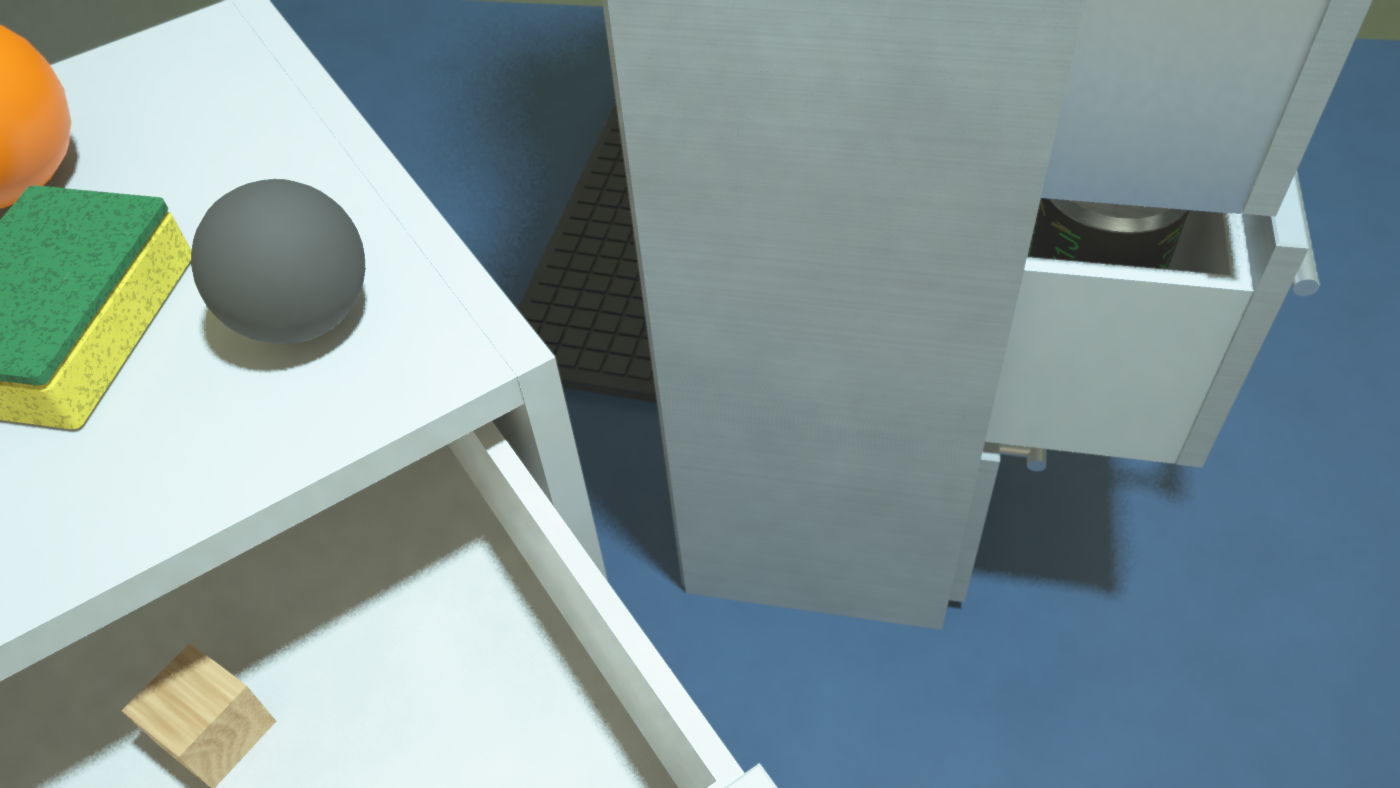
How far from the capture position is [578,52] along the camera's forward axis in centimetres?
110.6

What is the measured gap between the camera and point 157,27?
0.55 metres

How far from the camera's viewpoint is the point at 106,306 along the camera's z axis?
1.304 ft

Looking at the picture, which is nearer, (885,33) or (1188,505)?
(885,33)

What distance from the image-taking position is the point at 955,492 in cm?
59.1

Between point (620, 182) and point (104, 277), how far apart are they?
1.950ft

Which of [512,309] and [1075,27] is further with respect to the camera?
[512,309]

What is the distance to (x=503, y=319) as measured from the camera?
0.41 metres

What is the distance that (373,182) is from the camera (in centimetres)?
46.6

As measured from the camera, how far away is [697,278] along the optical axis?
1.653 ft

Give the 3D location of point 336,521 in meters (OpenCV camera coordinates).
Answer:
(-0.156, 0.055, 0.492)

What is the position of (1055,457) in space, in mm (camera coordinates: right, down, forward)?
(241, 43, 780)

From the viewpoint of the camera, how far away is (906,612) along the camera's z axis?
69.6cm

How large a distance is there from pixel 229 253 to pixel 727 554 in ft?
1.25

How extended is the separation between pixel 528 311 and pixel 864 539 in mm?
349

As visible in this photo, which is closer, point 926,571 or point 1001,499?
point 926,571

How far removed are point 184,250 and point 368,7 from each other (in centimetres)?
82.8

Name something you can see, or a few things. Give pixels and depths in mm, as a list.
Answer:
- cube (200,715): 406 mm
